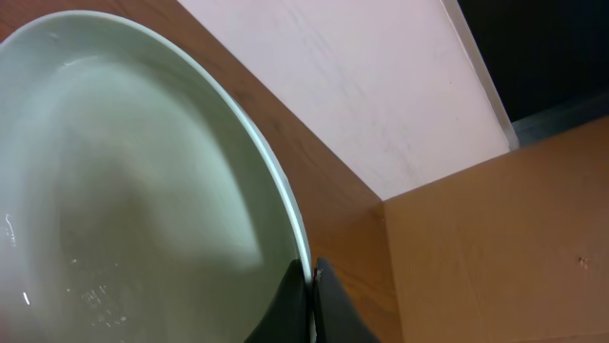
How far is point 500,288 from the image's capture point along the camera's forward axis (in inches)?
24.15

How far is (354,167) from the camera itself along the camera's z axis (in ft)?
2.79

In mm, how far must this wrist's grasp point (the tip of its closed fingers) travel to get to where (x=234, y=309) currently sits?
42

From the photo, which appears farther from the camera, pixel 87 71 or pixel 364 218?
pixel 364 218

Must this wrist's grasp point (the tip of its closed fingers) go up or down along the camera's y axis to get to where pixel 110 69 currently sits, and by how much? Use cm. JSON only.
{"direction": "up", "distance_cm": 7.5}

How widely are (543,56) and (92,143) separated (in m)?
0.80

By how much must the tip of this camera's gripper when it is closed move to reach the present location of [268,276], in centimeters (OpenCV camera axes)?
(-1.2, 0.4, 1.8)

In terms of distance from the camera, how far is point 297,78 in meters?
0.65

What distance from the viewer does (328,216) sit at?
64.9 centimetres

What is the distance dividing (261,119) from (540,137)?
2.162 ft

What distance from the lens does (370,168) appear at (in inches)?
33.37

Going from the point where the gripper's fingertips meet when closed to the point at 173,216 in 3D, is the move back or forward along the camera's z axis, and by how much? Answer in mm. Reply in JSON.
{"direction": "forward", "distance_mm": 33}

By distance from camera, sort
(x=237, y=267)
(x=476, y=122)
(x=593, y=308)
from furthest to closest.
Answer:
(x=476, y=122)
(x=593, y=308)
(x=237, y=267)

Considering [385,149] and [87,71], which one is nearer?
[87,71]

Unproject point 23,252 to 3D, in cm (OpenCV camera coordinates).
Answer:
(-12.9, 3.8, 14.1)

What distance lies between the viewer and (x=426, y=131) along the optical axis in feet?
2.44

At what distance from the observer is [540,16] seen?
56.7 cm

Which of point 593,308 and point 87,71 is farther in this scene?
point 593,308

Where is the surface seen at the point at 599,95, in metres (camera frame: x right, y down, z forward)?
(0.658, -0.165, 0.678)

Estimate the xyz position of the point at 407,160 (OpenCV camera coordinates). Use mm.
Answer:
(280, -26, 815)

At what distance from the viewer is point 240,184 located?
11.6 centimetres

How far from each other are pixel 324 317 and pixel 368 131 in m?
0.72

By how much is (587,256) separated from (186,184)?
0.73 meters

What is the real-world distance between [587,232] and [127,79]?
77.2 cm

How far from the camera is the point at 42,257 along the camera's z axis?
0.466ft

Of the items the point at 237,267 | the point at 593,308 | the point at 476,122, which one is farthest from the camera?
the point at 476,122

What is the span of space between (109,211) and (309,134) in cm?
62.1
